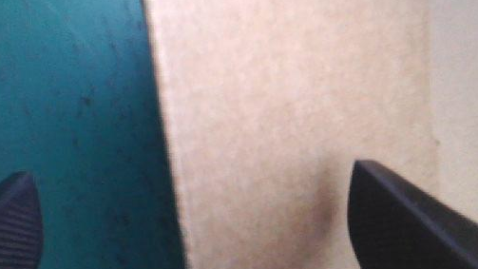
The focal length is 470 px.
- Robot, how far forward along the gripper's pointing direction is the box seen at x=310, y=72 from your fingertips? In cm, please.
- 0.9 centimeters
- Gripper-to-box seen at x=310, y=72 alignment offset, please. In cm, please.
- 2.9 centimeters to the right, 3.1 centimeters up
